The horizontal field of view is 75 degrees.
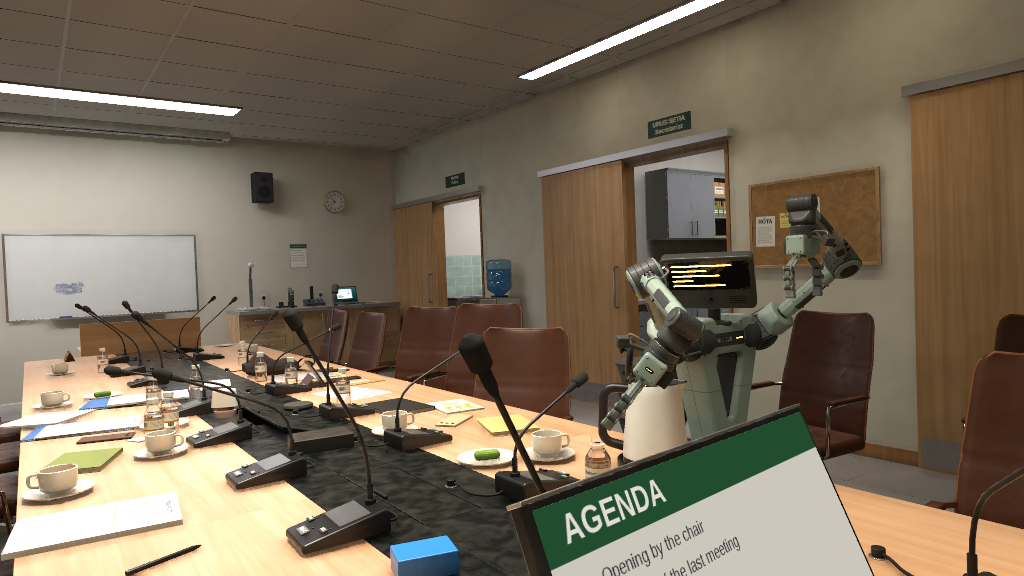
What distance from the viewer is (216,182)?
7906mm

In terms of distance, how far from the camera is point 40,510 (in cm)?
147.5

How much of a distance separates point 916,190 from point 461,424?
10.343 feet

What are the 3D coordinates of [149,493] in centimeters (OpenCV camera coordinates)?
(-85.5, 48.5, 156.7)

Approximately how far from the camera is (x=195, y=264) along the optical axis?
305.21 inches

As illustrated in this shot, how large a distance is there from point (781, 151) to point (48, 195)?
279.70 inches

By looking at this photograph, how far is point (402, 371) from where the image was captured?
4170mm

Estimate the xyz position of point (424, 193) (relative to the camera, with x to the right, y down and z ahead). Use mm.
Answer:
(-1135, -1226, 8616)

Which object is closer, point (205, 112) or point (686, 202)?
point (205, 112)

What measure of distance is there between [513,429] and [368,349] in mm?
4150

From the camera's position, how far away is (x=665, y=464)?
0.727m

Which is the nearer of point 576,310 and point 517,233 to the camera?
point 576,310

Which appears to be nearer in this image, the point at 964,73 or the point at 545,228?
the point at 964,73

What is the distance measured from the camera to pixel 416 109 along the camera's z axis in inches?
276.50

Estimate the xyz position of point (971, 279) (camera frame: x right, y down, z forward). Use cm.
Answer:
(250.1, -4.6, 361.4)

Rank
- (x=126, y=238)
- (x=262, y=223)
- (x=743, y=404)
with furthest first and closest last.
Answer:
(x=262, y=223) > (x=126, y=238) > (x=743, y=404)

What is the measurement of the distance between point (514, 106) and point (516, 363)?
177.78 inches

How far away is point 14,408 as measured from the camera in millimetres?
6755

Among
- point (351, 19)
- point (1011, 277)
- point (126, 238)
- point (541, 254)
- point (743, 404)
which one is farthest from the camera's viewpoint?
point (126, 238)

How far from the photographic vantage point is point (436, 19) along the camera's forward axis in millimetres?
4577

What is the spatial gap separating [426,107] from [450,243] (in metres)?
3.098

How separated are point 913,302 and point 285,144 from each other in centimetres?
713.8

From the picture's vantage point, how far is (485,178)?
7466 mm
